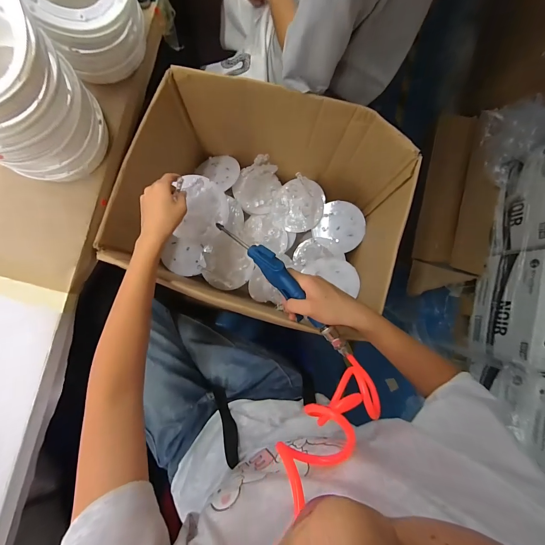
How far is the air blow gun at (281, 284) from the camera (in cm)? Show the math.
Opposite edges: (220, 223), (346, 357)
True size ≈ 26.0 cm
Size in the image = √((346 − 220)² + (357 − 223)²) = 184 px
Focal length ≈ 290 px
Depth = focal length × true size / size in the image = 290 × 26.0 / 184 = 41.0 cm
